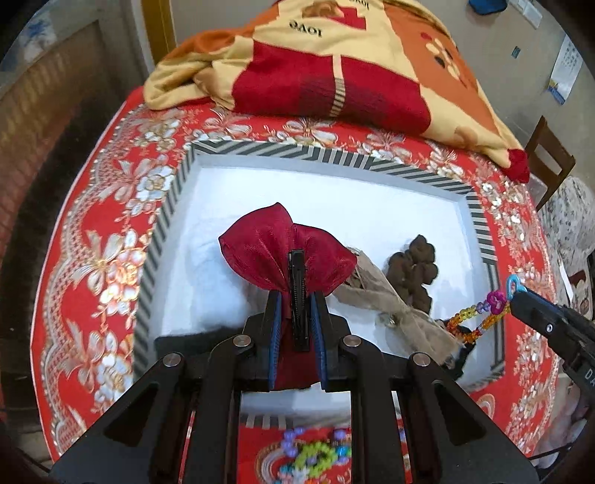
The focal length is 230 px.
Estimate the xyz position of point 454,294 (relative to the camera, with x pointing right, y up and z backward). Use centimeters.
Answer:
(17.0, -5.3, -19.6)

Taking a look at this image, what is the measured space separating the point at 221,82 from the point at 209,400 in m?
0.325

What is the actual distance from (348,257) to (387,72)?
303 mm

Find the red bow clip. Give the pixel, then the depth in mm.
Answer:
(283,261), 124 mm

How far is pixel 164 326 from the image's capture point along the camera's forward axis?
15.8cm

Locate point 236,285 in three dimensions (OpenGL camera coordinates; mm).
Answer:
(-37, -26, -142)

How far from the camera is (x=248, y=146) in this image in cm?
20.3

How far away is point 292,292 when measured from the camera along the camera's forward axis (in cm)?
11.7

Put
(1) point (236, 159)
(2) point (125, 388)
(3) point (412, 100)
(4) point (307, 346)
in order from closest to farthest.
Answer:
(4) point (307, 346), (2) point (125, 388), (1) point (236, 159), (3) point (412, 100)

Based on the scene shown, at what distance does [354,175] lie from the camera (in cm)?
23.0

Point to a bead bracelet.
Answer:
(479, 313)

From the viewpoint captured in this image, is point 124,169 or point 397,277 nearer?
point 397,277

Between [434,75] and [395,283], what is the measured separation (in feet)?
1.248

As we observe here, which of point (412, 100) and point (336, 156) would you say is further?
point (412, 100)

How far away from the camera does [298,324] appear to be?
0.112 m

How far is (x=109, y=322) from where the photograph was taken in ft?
0.502

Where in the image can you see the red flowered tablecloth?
(104,230)

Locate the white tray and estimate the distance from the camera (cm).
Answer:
(335, 156), 21.2 cm

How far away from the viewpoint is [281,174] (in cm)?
22.8

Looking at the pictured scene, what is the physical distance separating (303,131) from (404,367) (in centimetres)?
27.0

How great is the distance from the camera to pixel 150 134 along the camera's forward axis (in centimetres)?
24.4
